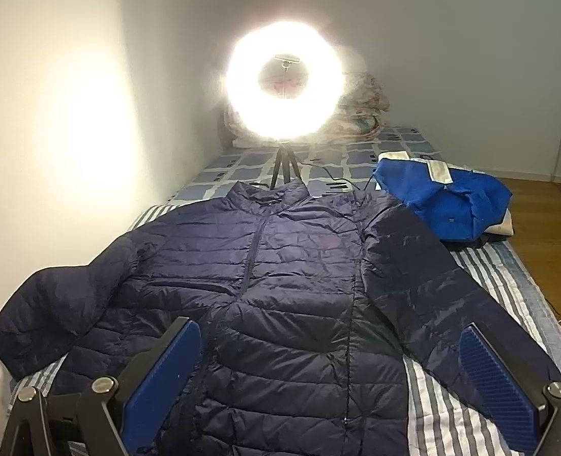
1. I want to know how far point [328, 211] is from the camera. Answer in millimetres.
778 mm
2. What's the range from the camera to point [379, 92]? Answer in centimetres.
133.5 cm
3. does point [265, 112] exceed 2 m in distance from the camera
No
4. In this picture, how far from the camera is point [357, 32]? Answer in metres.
1.549 m
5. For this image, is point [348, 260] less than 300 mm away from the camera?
No
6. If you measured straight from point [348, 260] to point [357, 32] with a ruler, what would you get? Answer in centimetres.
155.6 cm
